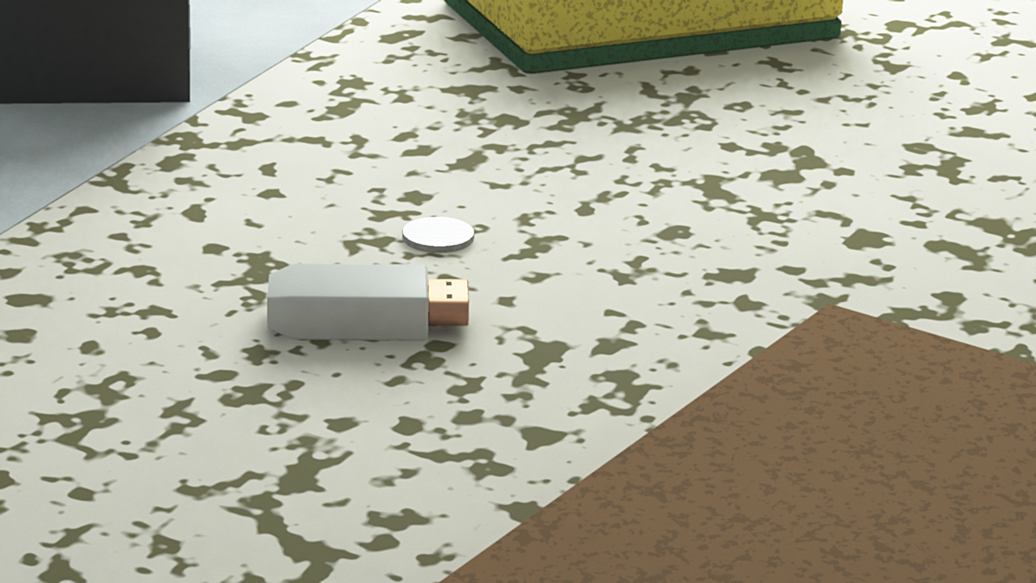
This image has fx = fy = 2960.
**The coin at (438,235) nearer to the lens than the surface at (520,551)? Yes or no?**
no

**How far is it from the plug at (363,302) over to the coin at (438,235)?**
2.5 inches

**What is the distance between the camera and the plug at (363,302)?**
27.8 inches

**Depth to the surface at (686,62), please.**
35.1 inches

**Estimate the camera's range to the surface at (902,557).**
22.9 inches

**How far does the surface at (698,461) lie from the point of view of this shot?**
24.2 inches

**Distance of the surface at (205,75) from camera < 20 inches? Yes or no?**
no

